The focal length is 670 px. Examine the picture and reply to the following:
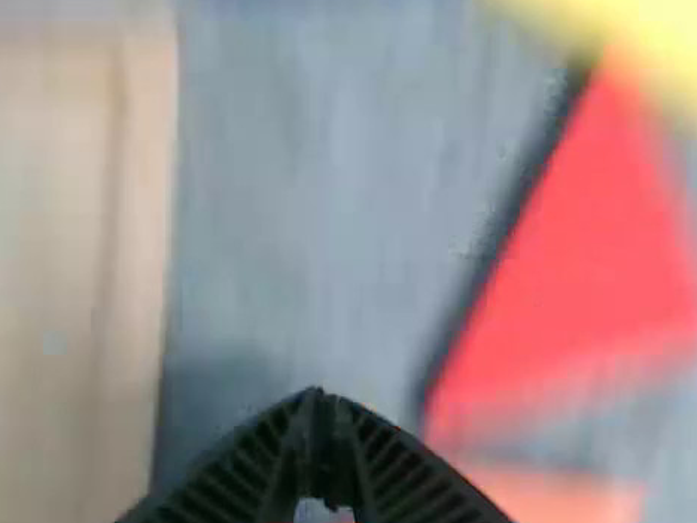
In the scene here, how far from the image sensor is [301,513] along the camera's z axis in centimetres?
23.0

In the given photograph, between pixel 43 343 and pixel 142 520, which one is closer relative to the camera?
pixel 142 520

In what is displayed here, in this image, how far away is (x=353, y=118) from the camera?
0.282m

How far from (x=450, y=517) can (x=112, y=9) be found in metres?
0.242

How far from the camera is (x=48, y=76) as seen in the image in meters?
0.259

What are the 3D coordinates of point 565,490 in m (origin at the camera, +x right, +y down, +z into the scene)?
(0.077, 0.082, 0.234)

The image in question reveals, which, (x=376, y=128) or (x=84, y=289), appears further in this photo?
(x=376, y=128)

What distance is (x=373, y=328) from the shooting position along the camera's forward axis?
0.914 ft

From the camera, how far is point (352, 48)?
281mm

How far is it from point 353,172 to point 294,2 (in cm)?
7.2

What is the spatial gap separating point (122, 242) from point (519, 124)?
0.170 metres

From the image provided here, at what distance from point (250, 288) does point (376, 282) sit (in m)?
0.052

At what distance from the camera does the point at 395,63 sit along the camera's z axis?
28.3 centimetres

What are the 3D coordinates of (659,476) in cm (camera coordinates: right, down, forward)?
(11.6, 8.0, 24.5)

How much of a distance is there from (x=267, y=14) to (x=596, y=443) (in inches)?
8.42

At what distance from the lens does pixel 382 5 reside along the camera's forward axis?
0.282 meters

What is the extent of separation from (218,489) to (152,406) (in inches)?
6.77

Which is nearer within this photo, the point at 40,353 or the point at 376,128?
the point at 40,353

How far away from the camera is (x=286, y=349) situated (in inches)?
10.73

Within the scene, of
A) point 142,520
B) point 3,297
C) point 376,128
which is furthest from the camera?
point 376,128

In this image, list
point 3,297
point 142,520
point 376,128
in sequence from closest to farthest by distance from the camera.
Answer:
point 142,520 < point 3,297 < point 376,128

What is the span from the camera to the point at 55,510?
227 millimetres

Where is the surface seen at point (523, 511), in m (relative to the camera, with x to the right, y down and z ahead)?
(0.060, 0.086, 0.226)
